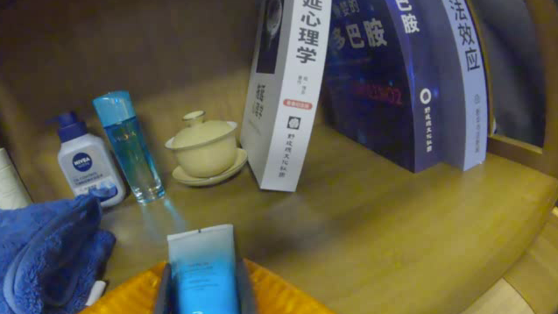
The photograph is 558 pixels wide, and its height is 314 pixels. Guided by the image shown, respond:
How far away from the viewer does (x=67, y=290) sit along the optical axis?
0.382 ft

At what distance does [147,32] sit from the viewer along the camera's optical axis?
30.6 cm

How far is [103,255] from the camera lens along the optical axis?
0.580 feet

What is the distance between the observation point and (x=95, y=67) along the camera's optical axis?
0.295 m

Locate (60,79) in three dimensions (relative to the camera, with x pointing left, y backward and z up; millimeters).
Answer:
(276, -279, 119)

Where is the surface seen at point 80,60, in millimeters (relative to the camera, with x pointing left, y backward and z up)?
(246, -284, 146)

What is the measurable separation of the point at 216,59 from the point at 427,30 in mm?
263

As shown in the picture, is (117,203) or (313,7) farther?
(117,203)

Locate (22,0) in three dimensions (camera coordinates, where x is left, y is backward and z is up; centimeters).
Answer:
(33.2, -21.5, 26.0)

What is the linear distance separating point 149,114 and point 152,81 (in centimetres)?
5.1

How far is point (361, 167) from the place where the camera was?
0.909 feet

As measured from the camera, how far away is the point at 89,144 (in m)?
0.262

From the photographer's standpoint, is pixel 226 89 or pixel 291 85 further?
pixel 226 89

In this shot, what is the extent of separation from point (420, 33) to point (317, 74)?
9.8cm

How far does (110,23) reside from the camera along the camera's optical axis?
0.284m

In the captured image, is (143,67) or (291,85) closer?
(291,85)

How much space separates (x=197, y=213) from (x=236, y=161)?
3.32 inches

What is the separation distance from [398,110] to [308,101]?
8.1cm

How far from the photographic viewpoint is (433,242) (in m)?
0.158

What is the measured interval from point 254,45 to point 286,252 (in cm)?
30.4

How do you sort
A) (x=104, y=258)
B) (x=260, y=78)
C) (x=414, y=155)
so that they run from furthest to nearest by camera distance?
(x=260, y=78) → (x=414, y=155) → (x=104, y=258)

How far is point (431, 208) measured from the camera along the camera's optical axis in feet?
0.626

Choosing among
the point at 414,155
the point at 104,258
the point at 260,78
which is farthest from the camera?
the point at 260,78
